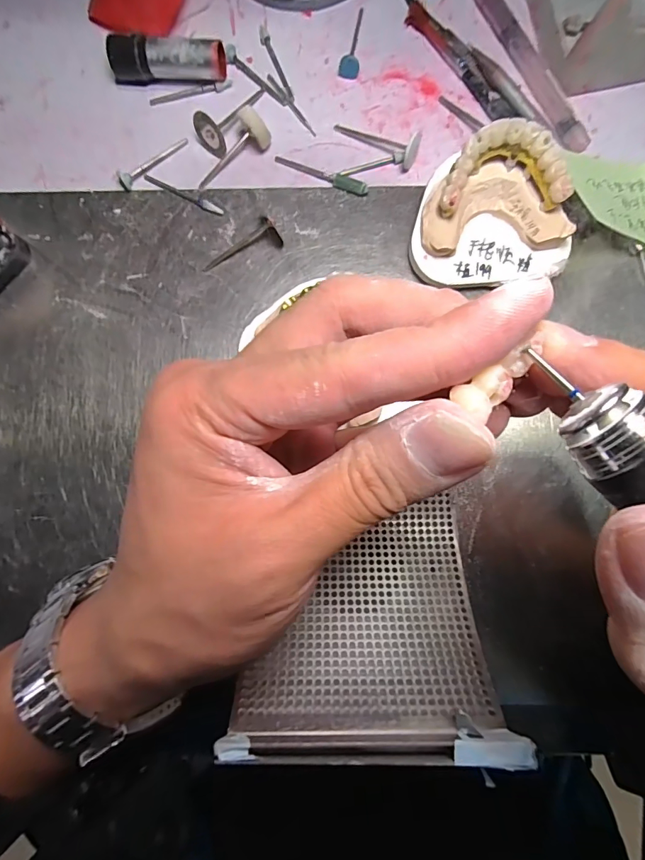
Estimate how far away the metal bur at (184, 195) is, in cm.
22.3
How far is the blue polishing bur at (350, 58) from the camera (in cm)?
22.7
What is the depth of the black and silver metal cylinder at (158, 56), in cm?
22.0
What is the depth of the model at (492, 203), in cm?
20.3
